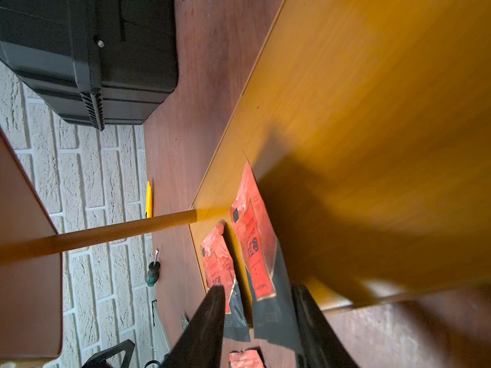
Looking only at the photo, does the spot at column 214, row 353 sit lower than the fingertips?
Yes.

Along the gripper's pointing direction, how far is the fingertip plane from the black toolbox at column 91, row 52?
About 0.196m.

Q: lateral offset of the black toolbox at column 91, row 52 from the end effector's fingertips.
Maybe 0.185m left.

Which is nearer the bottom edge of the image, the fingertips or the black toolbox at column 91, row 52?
The fingertips are closer to the bottom edge than the black toolbox at column 91, row 52.

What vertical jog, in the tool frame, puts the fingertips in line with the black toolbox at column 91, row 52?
Go 0.104m up.

